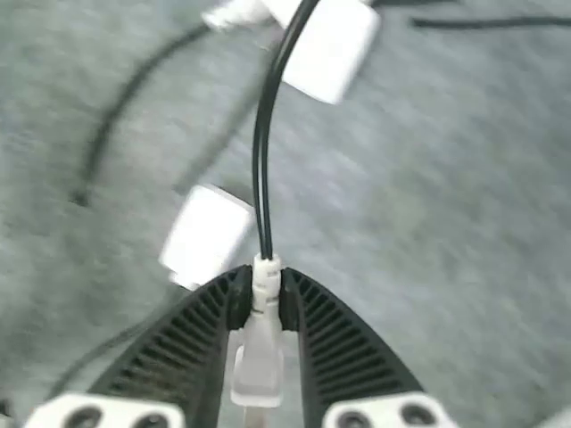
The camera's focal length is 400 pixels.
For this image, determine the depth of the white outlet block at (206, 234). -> 22.9 centimeters.
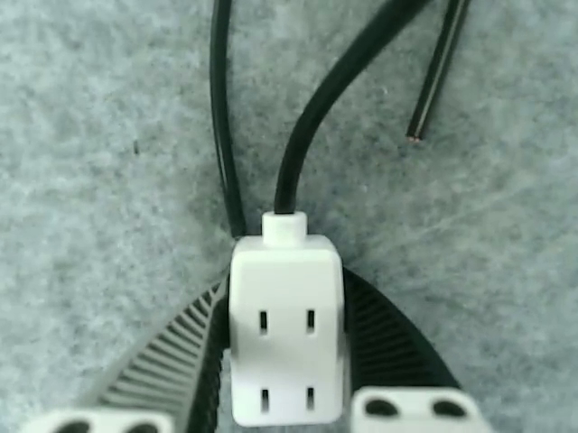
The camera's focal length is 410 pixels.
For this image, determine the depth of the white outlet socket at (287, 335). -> 10.0 centimeters.
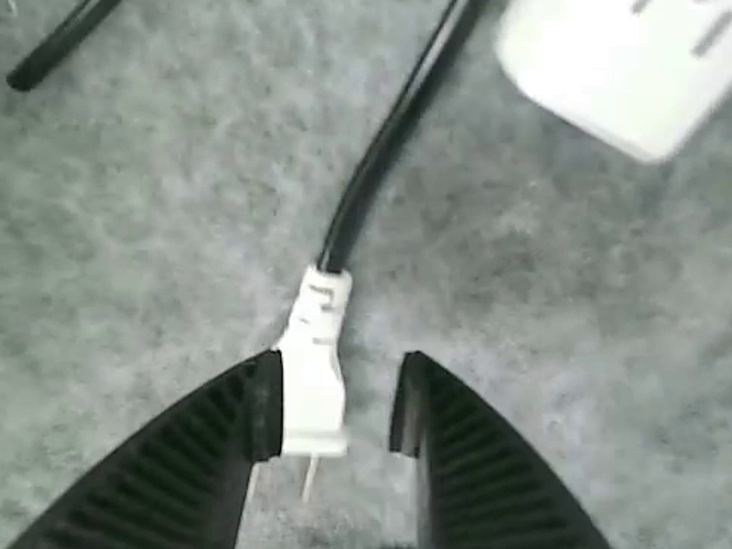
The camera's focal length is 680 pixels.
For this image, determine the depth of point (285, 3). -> 11.5 centimeters.
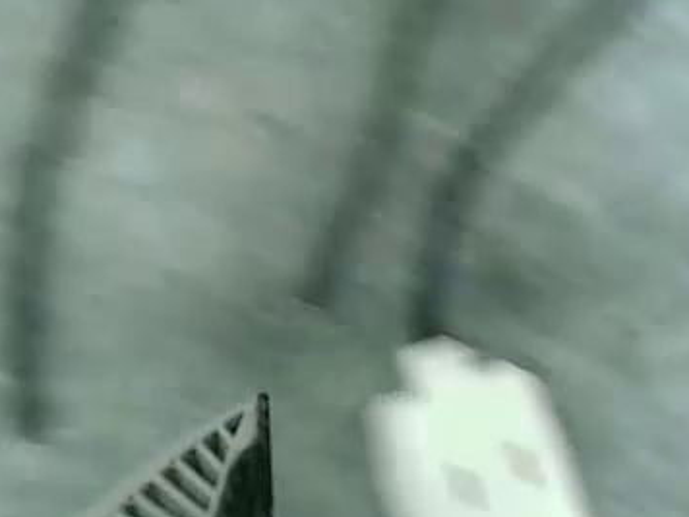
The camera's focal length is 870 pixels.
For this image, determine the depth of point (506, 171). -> 18.1 centimeters.
